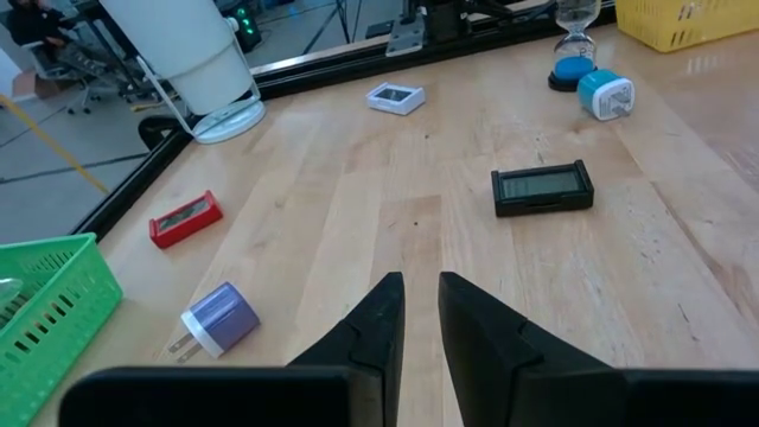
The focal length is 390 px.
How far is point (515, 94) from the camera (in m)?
0.39
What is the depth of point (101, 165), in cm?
286.8
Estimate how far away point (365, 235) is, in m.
0.29
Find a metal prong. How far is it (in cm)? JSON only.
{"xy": [187, 337], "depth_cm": 24.4}
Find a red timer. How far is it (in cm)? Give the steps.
Location: (198, 214)
Edges: (151, 237), (217, 203)
Size in the image = sqrt((217 - 151)^2 + (237 - 203)^2) = 74 px
Actual size: about 6.4 cm
Depth = focal length * actual size / size in the image = 390 * 6.4 / 74 = 33.7 cm
